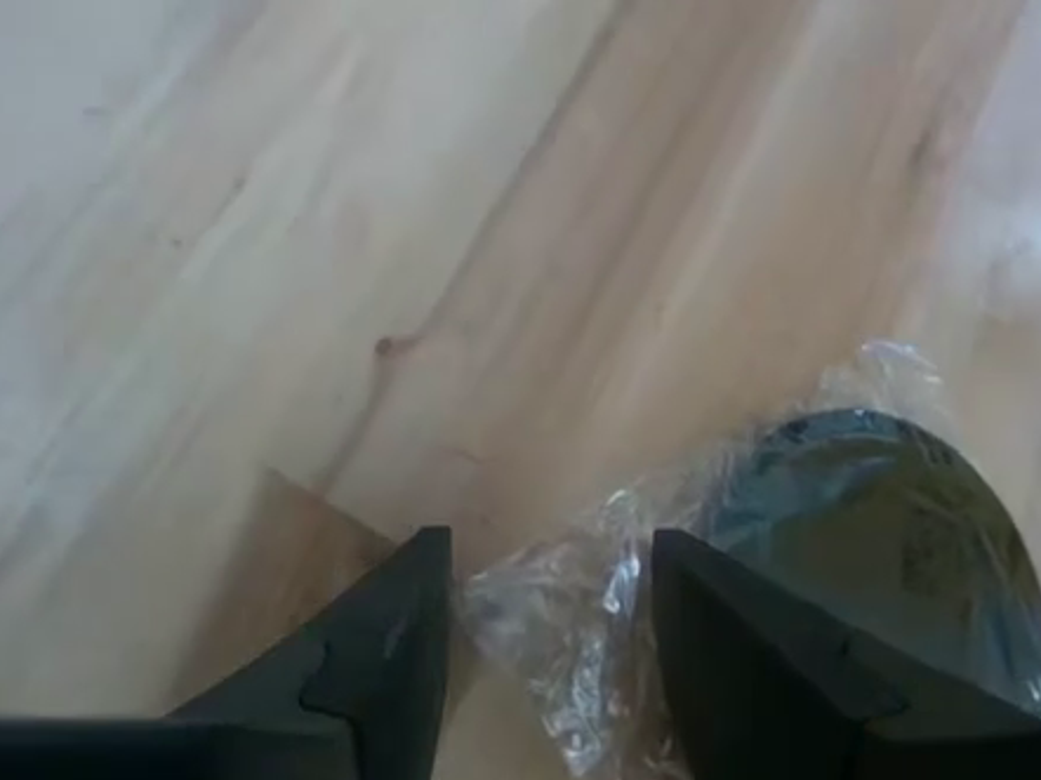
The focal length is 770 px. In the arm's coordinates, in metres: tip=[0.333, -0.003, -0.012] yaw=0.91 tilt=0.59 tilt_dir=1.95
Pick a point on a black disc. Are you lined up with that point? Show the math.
Black disc: at (886, 543)
Going straight down, the gripper lands at: (562, 564)
Offset right in the image ≈ 0.052 m
Offset up in the image ≈ 0.003 m
Image right, in the arm's axes = (cos(yaw), sin(yaw)) = (cos(0.91), sin(0.91)) = (0.614, 0.790)
Image up, in the arm's axes = (-sin(yaw), cos(yaw)) = (-0.790, 0.614)
Move = offset right · image right + offset up · image up = 0.052 · (0.614, 0.790) + 0.003 · (-0.790, 0.614) = (0.030, 0.043) m
Goal = tip + move = (0.333, -0.003) + (0.030, 0.043) = (0.363, 0.040) m
Distance to move = √(0.030² + 0.043²) = 0.052 m
Lined up (within 0.02 m)? 0.052 ≥ 0.02, so no
